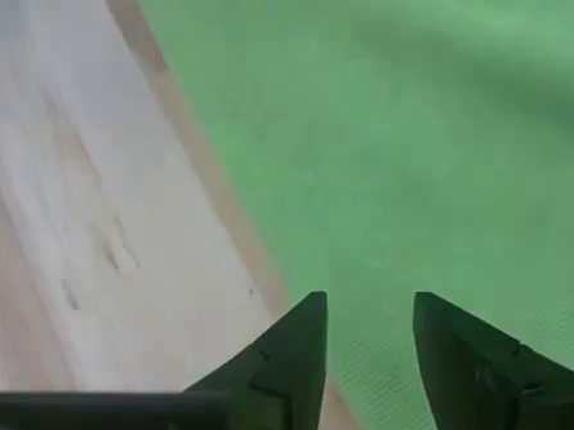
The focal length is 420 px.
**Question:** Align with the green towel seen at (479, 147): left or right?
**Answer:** Right.

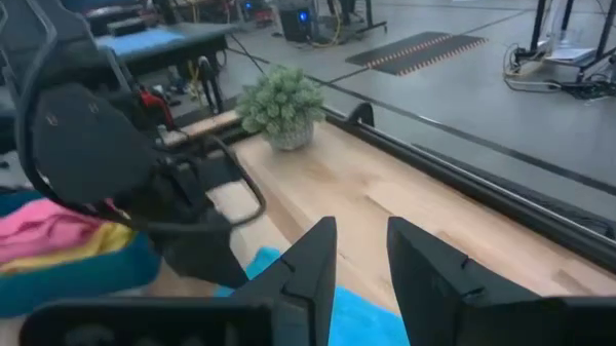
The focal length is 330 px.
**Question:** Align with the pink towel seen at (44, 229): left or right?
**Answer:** Left.

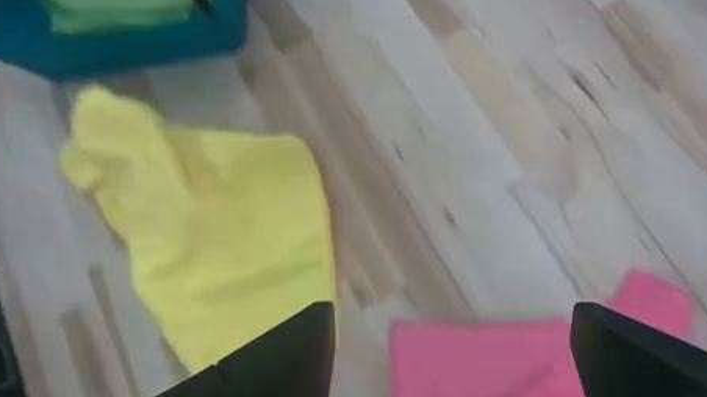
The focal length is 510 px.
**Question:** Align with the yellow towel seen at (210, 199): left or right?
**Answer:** Left.

